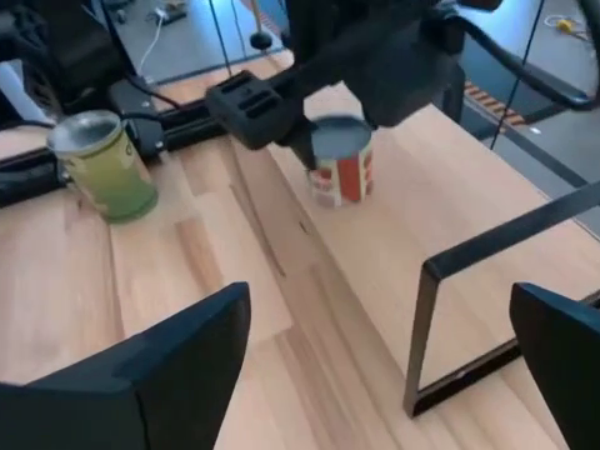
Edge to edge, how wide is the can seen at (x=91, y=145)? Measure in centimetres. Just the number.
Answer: 6.7
